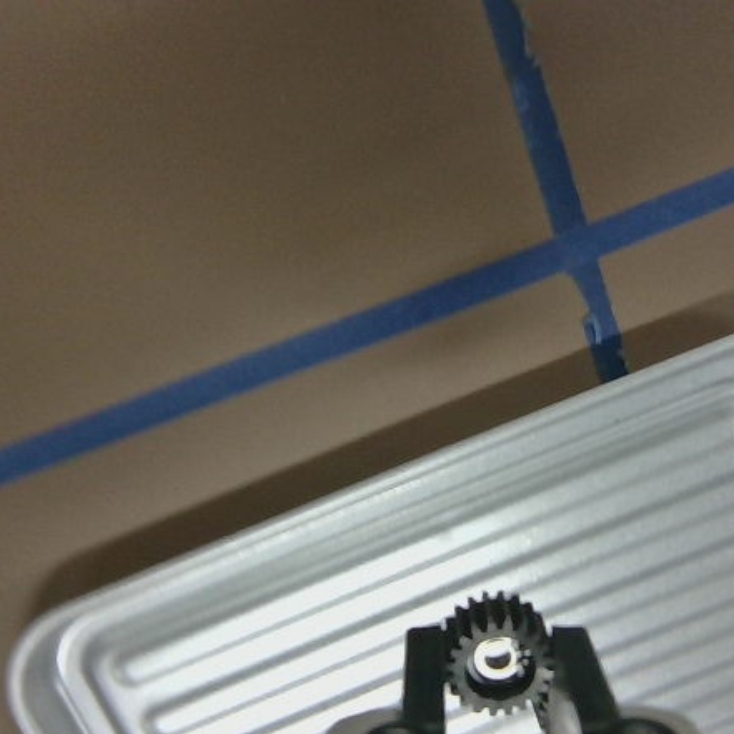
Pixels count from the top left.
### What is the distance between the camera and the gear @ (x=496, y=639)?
15.2 centimetres.

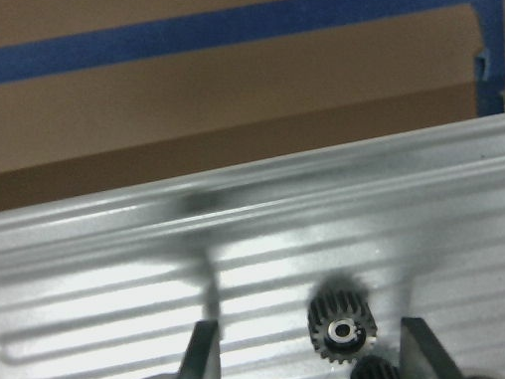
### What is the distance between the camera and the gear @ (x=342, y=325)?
15.2 centimetres.

